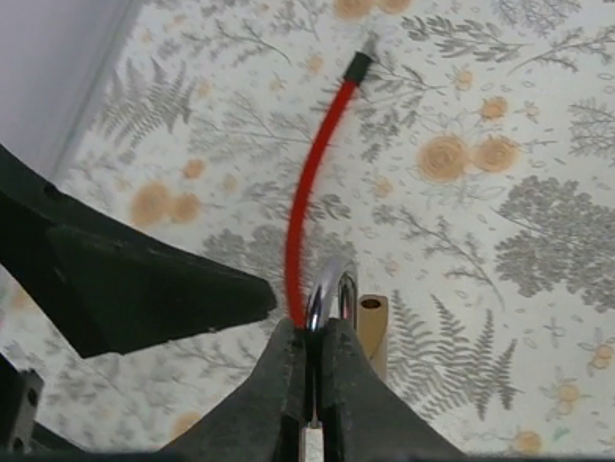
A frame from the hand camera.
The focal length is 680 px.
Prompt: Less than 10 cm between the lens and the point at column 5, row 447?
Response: No.

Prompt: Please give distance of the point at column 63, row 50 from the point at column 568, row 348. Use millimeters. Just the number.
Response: 614

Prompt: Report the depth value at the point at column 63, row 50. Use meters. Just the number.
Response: 0.764

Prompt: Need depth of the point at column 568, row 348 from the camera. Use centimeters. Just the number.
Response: 45.4

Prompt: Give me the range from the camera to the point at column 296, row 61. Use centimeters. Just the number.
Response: 62.0

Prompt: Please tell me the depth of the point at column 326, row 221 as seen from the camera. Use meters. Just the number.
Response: 0.560

